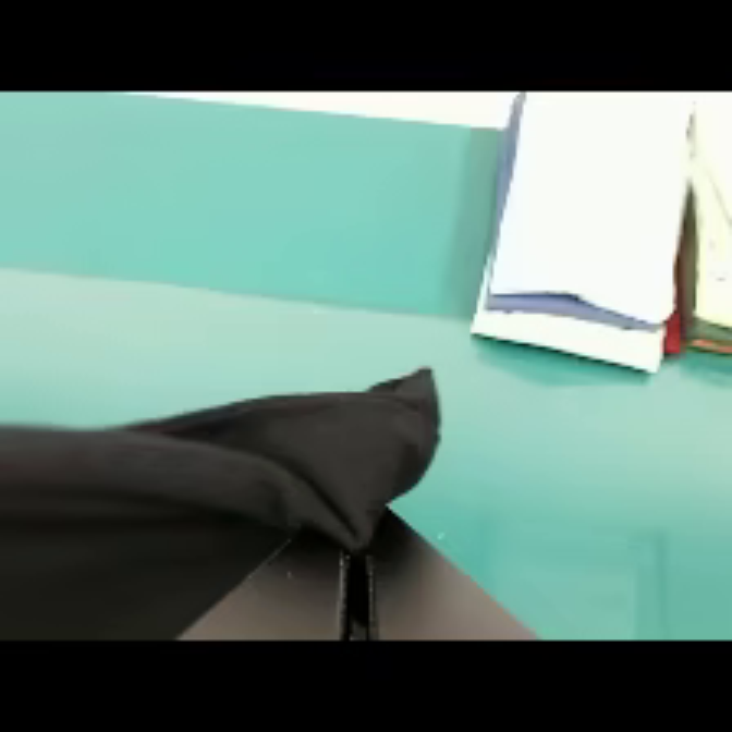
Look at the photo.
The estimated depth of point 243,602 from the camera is 11.4 cm.
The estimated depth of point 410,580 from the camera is 12.5 cm.
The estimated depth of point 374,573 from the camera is 13.1 cm.
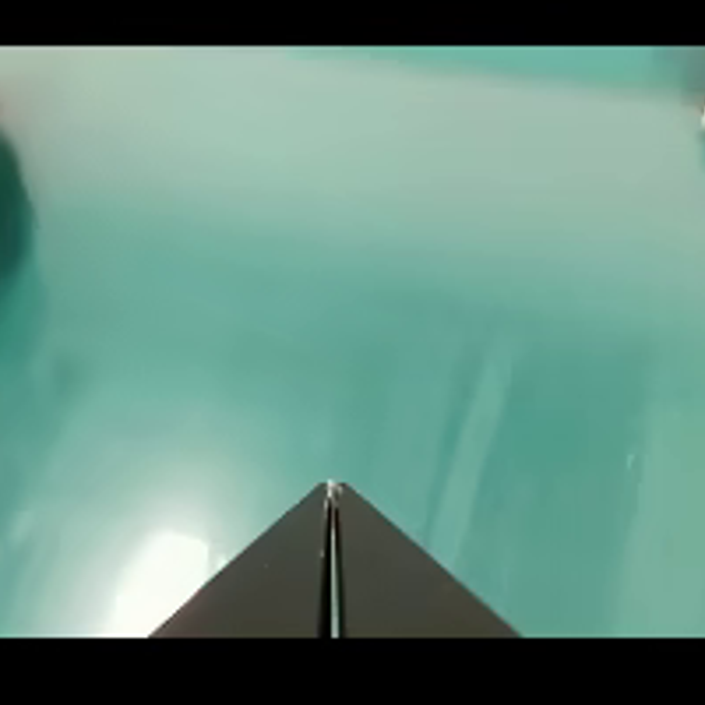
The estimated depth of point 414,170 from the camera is 55.8 cm.
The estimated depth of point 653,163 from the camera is 55.3 cm.
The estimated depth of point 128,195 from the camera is 56.0 cm.
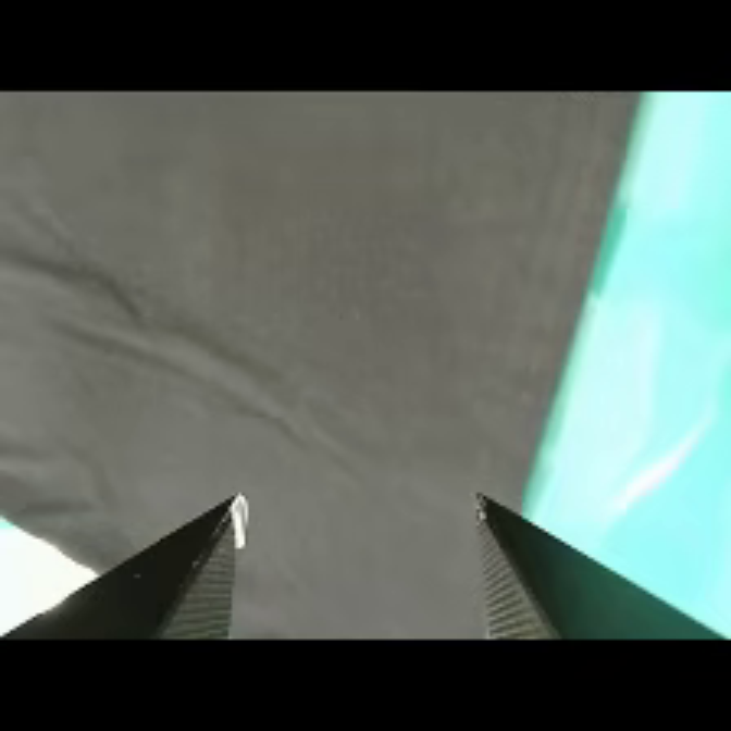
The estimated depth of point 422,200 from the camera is 26.7 cm.
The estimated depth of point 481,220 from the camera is 26.1 cm.
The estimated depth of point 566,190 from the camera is 24.6 cm.
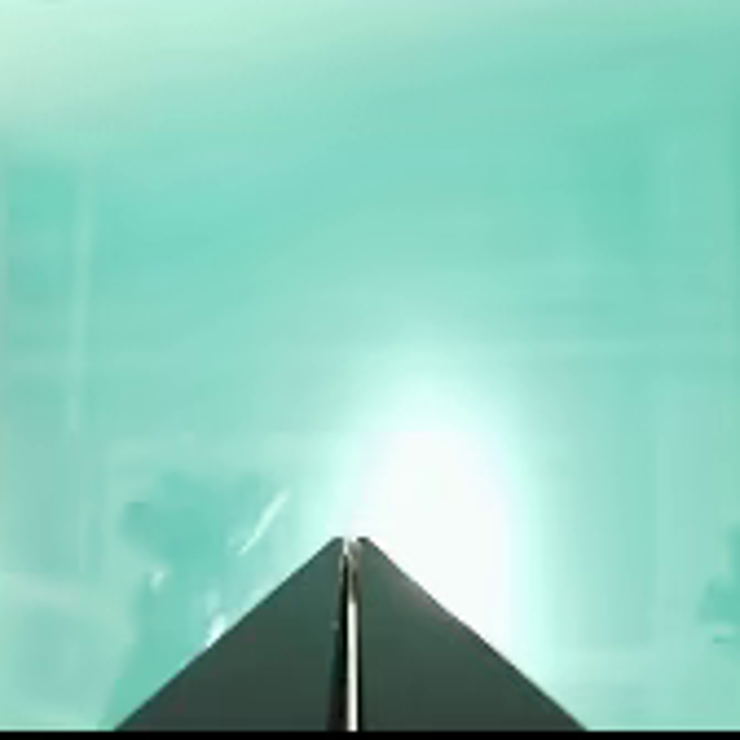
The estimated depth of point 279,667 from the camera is 11.5 cm.
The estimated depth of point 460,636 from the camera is 12.5 cm.
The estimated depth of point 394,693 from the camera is 11.3 cm.
